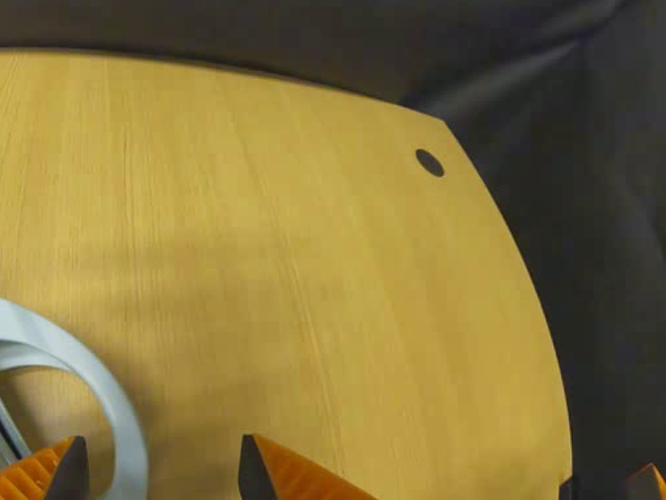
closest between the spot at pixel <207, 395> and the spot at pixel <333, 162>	The spot at pixel <207, 395>.
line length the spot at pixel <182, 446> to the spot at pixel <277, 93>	47.1 cm.
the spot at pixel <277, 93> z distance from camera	51.4 cm.
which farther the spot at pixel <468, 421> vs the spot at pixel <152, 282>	The spot at pixel <468, 421>.
